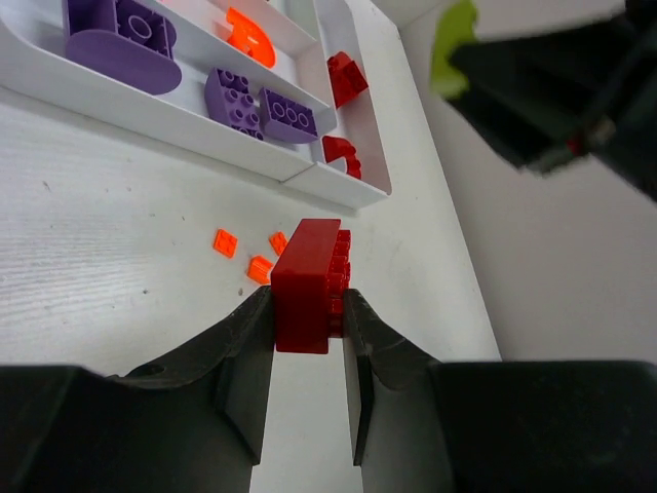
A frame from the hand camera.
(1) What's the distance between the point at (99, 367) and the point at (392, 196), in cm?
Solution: 41.9 cm
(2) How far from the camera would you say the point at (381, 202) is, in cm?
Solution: 51.0 cm
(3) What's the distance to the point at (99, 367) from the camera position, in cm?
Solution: 19.8 cm
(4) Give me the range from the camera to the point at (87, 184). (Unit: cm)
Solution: 22.0 cm
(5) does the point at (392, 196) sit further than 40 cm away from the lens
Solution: Yes
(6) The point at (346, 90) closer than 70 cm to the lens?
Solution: Yes
